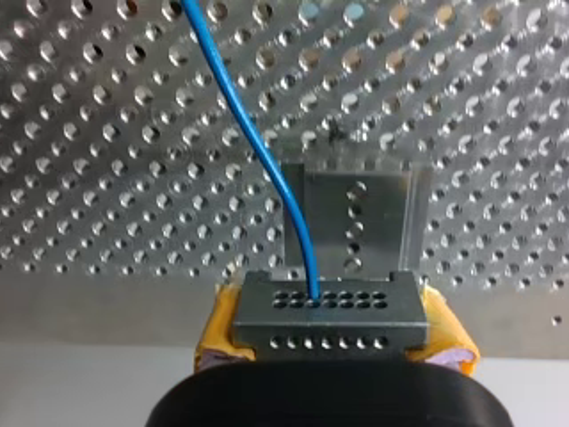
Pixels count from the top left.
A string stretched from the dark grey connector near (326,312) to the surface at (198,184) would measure 196 millimetres.
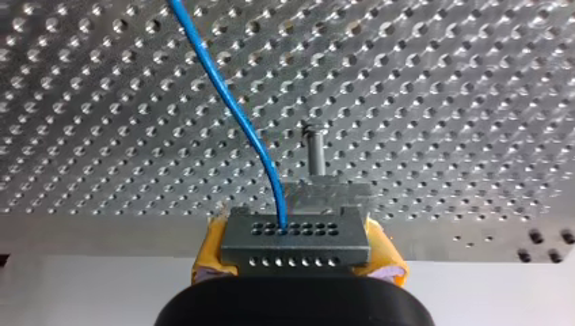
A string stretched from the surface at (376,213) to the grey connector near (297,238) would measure 263 millimetres.
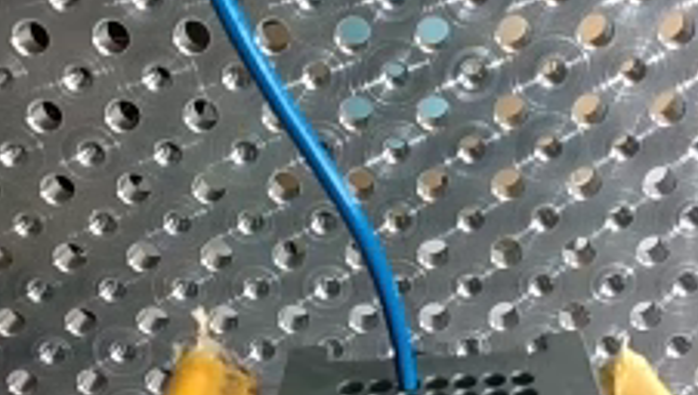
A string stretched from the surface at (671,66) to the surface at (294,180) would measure 102 millimetres.
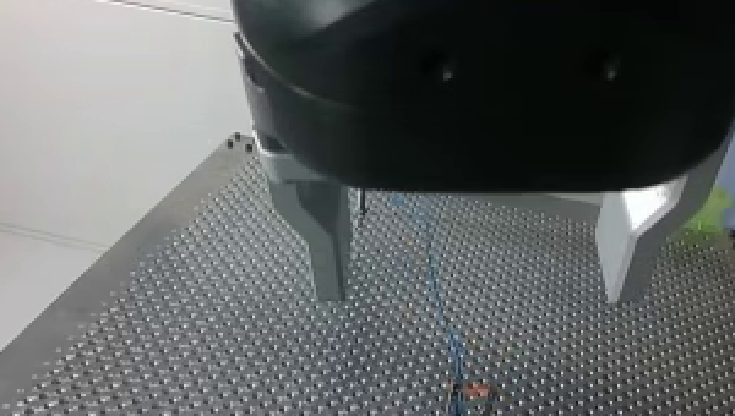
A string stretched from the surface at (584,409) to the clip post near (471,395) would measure 116 millimetres.
